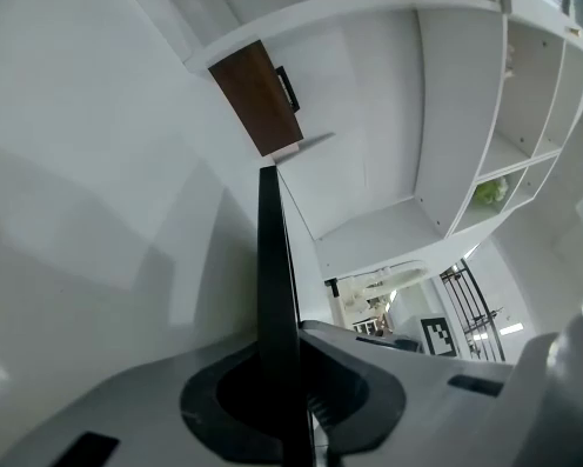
Estimate how far from the lens the spot at (230, 107) is. Answer in centimeters.
Answer: 26.5 cm
does the spot at (198, 275) sit further than 7 cm away from the lens
Reply YES or NO.
Answer: YES
Tell me which of the spot at (369, 295) and the spot at (409, 231) is more distant from the lens.
Answer: the spot at (369, 295)
Estimate the camera's range to the spot at (208, 166). Answer in centimeters.
Answer: 14.5 cm
